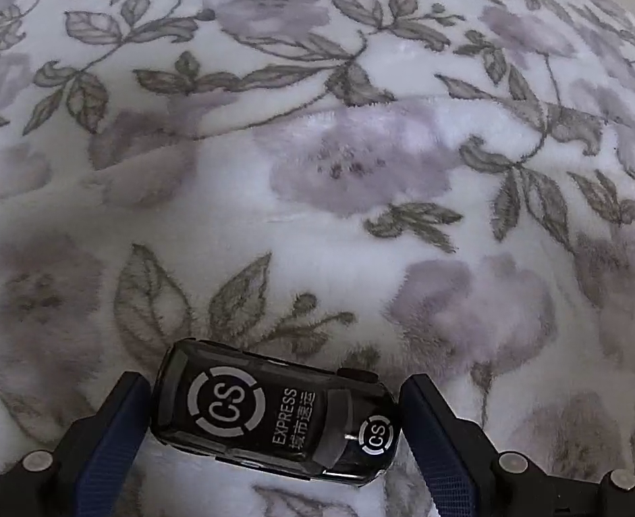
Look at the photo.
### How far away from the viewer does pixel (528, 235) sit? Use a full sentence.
The distance from the camera to pixel (528, 235) is 151 mm.

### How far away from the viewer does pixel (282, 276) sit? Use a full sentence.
The distance from the camera to pixel (282, 276) is 136 mm.

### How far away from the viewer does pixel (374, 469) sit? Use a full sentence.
The distance from the camera to pixel (374, 469) is 103 mm.

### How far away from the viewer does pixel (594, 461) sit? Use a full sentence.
The distance from the camera to pixel (594, 461) is 122 mm.

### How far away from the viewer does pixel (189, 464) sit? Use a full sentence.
The distance from the camera to pixel (189, 464) is 112 mm.

